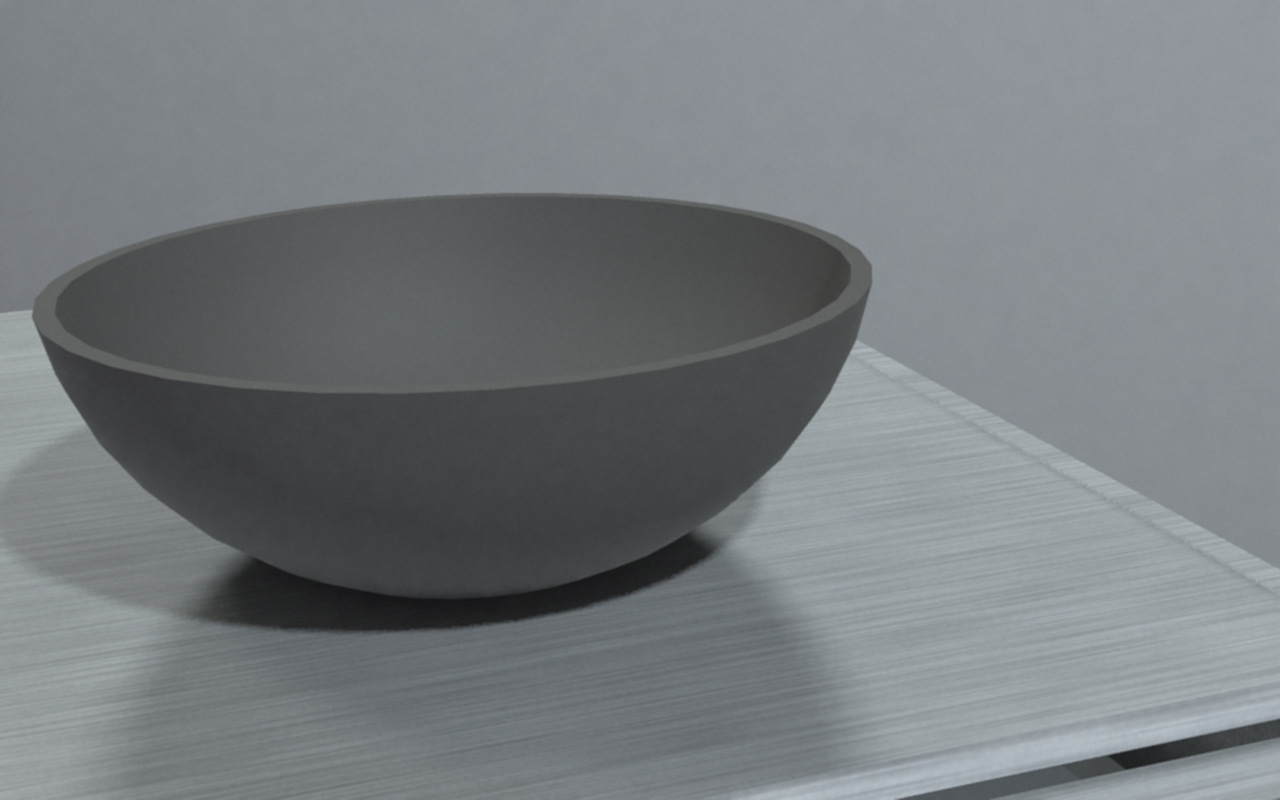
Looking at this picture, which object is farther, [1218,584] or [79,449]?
[79,449]

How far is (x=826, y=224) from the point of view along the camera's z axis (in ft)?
9.052

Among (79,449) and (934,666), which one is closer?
(934,666)

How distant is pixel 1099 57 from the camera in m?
2.536

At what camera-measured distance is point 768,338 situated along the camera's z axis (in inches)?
9.80

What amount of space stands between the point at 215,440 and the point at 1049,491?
0.134m

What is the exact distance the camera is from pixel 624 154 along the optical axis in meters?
2.863

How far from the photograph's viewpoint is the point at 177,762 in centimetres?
22.9

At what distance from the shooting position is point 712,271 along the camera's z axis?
32.5cm

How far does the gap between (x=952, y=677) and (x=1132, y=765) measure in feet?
0.248

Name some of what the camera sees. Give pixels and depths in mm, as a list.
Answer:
- bowl (457, 318): 338 mm

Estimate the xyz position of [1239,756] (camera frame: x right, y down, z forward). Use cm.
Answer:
(7.2, 4.3, 23.9)

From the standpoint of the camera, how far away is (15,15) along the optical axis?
327.0cm

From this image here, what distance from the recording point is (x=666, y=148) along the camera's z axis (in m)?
2.832

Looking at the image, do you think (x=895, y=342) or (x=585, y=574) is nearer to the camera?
(x=585, y=574)

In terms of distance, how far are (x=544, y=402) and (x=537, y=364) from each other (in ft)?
0.333

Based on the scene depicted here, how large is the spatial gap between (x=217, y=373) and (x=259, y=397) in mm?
84

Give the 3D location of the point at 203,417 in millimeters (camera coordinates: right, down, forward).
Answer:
(-52, 2, 239)
